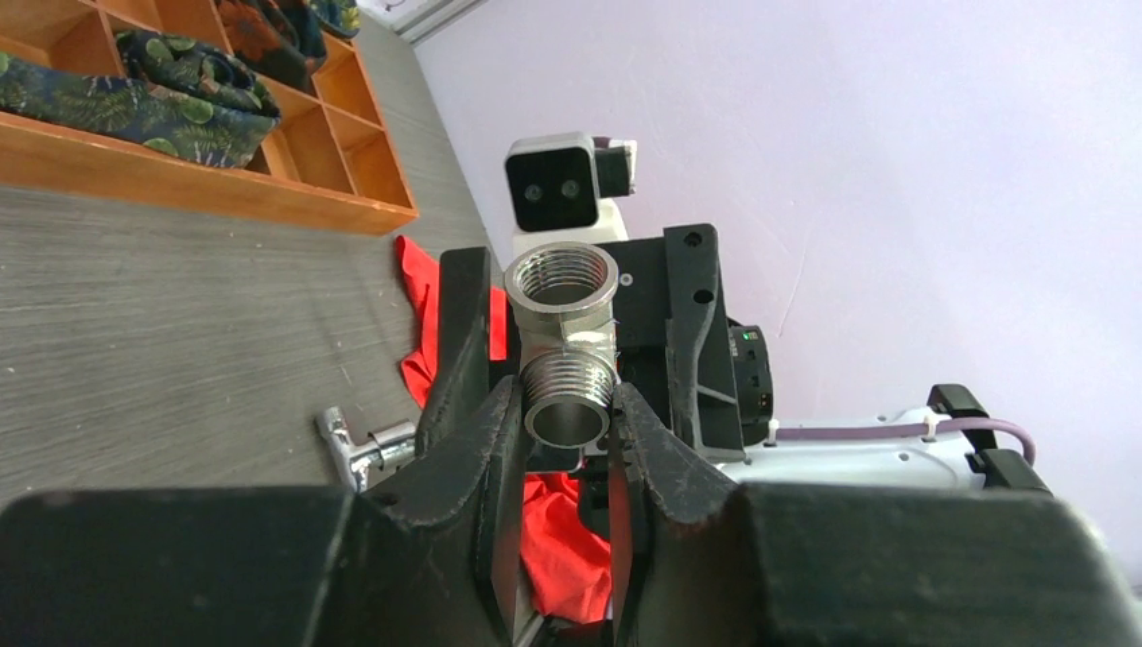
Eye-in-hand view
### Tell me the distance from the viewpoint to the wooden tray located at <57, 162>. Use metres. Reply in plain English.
The estimated depth of the wooden tray located at <57, 162> from the camera is 0.278 meters.

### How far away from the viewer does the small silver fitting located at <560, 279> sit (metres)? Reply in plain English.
The small silver fitting located at <560, 279> lies at roughly 0.140 meters from the camera.

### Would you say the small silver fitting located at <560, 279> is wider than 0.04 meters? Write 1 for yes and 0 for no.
0

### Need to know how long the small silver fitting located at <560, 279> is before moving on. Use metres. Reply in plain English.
Measured end to end, the small silver fitting located at <560, 279> is approximately 0.047 meters.

